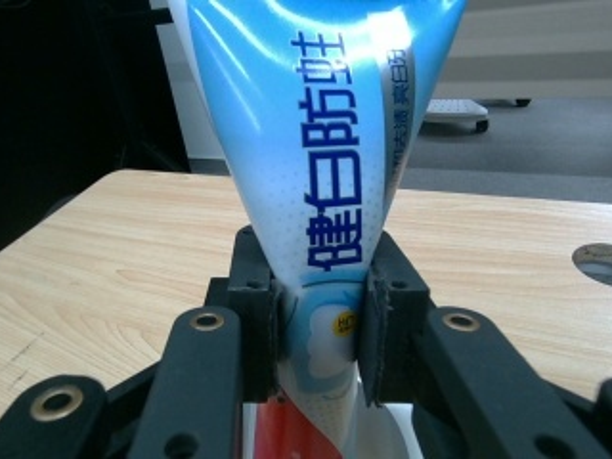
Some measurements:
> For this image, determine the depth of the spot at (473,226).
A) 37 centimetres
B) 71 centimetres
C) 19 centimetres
A
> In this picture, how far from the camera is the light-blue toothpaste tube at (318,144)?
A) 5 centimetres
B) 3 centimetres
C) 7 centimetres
C
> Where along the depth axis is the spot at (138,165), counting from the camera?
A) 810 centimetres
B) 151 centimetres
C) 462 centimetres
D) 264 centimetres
B
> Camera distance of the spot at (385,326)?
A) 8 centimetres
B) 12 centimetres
A
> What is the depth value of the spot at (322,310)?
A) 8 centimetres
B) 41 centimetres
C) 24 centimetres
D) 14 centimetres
A
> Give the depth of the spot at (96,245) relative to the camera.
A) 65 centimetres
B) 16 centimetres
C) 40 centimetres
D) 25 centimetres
C
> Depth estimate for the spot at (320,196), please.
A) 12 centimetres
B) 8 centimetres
B
